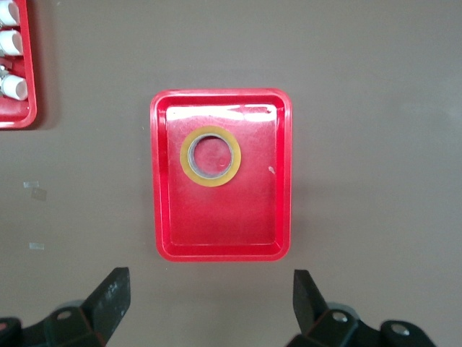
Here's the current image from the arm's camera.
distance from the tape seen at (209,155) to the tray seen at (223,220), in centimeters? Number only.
13.5

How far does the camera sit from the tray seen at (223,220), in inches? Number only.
22.6

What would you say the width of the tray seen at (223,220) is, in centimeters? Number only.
26.6

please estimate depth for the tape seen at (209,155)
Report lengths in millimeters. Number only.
558

